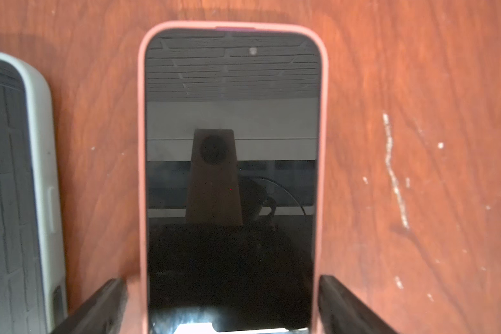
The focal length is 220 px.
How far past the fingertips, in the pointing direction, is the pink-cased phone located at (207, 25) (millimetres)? 39 millimetres.
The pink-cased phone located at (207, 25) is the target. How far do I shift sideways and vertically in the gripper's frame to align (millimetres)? 7 millimetres left; 94 millimetres up.
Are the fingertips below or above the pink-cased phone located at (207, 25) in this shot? Below.
